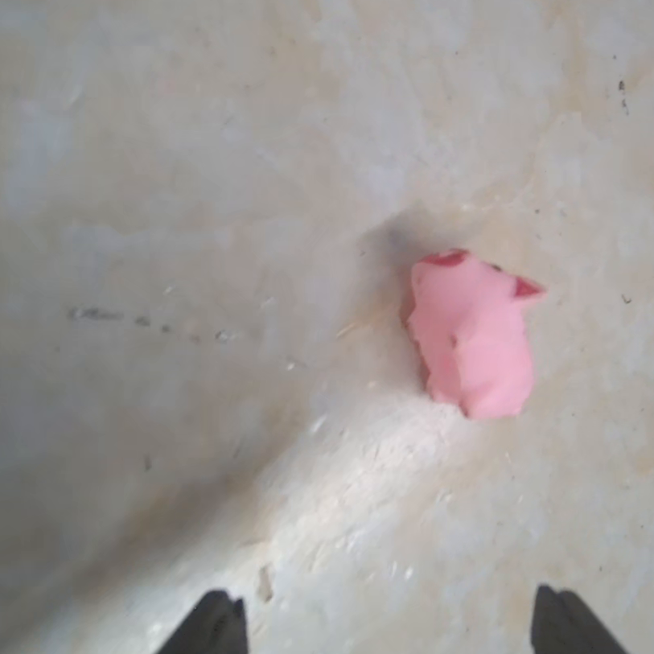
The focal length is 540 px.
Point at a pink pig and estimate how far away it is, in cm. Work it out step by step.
Position in the image: (470, 299)
Opposite edges: (408, 327), (527, 340)
Size in pixels = sqrt((527 - 408)^2 + (340 - 327)^2) = 120 px
Physical size: about 3.1 cm
Distance from the camera = focal length * physical size / size in pixels = 540 * 3.1 / 120 = 13.9 cm
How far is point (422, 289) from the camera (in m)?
0.140
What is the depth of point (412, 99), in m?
0.157
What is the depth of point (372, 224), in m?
0.151
